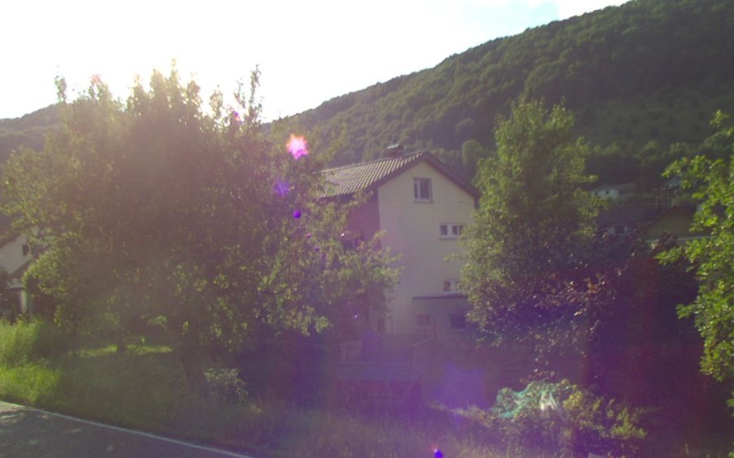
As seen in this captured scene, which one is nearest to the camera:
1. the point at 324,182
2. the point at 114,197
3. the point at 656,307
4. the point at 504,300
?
the point at 114,197

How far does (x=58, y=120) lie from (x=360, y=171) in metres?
23.3

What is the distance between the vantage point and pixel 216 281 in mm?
13990

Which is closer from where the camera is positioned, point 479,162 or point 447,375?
point 479,162

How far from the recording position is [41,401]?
891 cm

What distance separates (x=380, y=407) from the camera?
678 inches

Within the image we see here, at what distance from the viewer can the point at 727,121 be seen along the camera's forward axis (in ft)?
25.0

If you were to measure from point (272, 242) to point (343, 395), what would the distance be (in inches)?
278

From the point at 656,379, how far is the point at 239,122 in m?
9.99

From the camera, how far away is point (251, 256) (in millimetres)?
11657

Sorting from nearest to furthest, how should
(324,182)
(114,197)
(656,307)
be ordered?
(114,197) < (324,182) < (656,307)

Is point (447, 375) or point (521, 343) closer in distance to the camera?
point (521, 343)

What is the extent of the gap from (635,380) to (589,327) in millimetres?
1393

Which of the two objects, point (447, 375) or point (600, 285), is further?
point (447, 375)

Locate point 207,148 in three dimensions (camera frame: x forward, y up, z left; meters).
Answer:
(11.74, 1.27, 2.60)

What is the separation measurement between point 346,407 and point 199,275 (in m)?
7.05

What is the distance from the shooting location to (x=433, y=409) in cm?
1728

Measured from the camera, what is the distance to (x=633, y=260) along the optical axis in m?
15.1

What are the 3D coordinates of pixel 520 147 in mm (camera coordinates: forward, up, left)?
(20694, 2219, -4287)

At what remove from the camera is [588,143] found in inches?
812

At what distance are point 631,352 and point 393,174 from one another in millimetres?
18738

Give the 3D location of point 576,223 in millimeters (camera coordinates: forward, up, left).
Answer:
(19508, 119, -5548)

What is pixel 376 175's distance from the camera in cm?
3294
